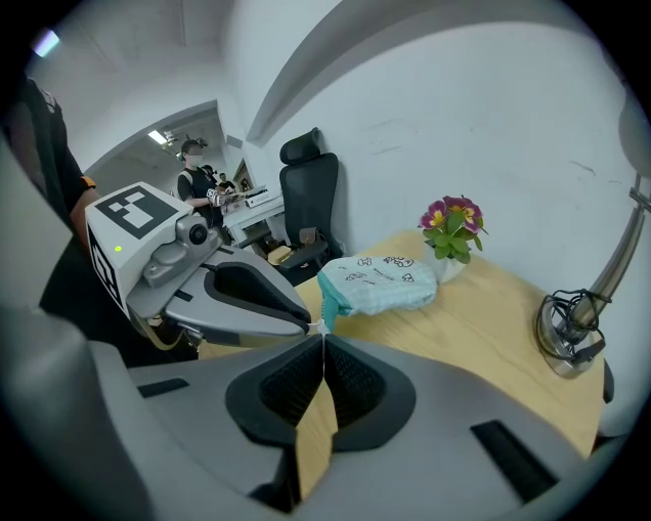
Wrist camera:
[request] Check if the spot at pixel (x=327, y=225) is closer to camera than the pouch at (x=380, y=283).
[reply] No
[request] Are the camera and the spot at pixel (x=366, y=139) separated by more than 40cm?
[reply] Yes
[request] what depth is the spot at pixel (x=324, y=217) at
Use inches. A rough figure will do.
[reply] About 33in
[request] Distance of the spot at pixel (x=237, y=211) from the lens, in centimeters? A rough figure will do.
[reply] About 126cm
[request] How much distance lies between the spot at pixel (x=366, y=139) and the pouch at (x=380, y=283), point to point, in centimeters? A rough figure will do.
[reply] About 65cm
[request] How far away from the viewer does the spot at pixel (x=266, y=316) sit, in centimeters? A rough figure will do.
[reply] About 10cm
